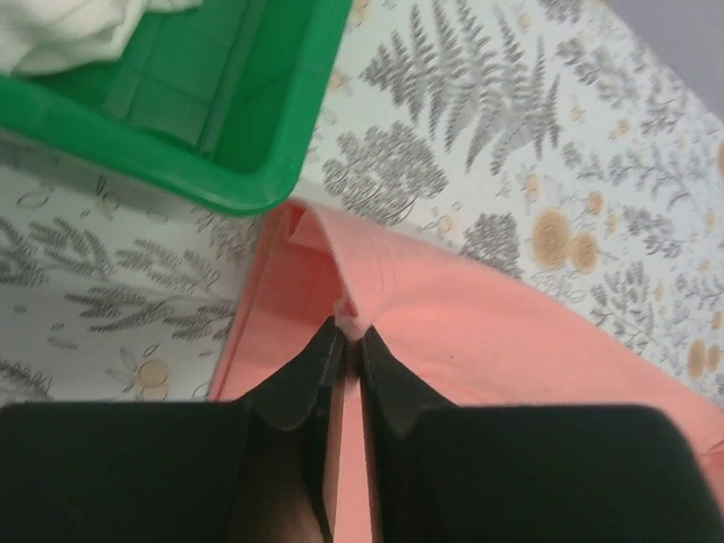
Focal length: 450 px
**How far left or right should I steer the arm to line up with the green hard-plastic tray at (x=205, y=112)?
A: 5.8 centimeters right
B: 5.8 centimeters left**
B

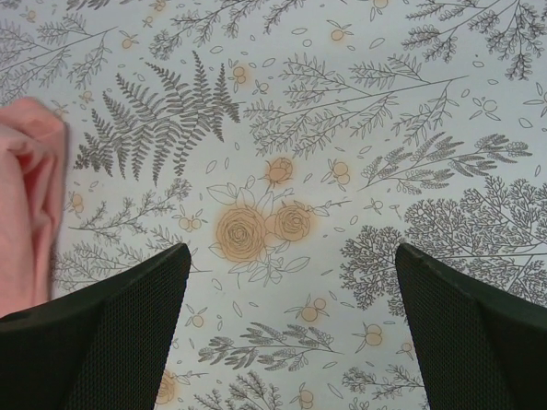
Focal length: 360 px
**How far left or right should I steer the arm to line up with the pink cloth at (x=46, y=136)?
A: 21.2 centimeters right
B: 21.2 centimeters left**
B

